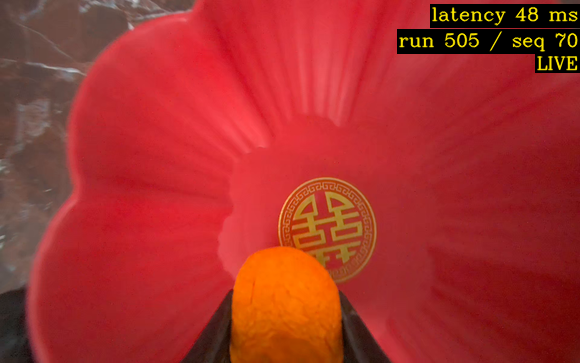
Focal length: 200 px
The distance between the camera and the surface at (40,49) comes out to 0.151 m.
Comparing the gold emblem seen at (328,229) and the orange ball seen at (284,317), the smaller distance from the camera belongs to the orange ball.
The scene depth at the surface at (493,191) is 0.109 m.
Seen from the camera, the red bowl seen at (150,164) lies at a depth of 0.105 m.
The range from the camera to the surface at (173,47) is 0.095 m.
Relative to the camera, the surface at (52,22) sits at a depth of 0.152 m.
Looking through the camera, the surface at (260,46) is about 0.108 m away.
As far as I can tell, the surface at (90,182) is 0.088 m from the camera.
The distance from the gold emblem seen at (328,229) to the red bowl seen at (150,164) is 0.105 m.
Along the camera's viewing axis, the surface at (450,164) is 0.119 m out.
